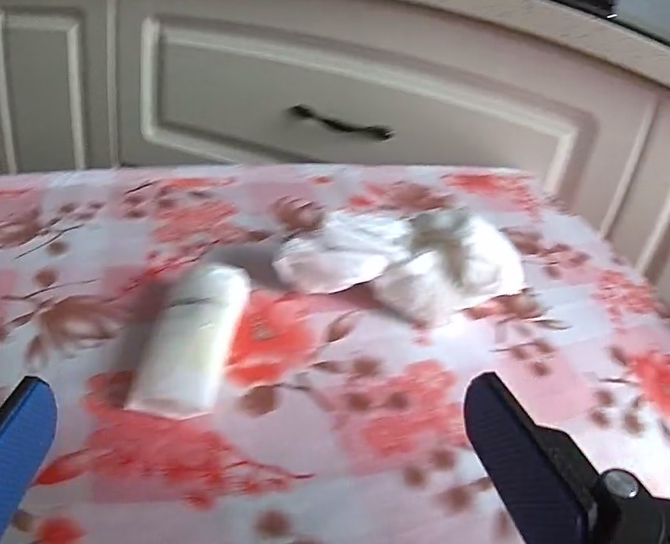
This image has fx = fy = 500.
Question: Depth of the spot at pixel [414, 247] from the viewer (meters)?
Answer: 0.296 metres

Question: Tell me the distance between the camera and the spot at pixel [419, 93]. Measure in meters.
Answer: 0.566 metres

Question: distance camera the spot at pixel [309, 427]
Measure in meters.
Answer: 0.235 metres

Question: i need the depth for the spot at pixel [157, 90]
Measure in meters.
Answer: 0.678 metres

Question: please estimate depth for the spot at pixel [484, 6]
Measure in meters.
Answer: 0.462 metres

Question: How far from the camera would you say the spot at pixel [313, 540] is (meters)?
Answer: 0.187 metres

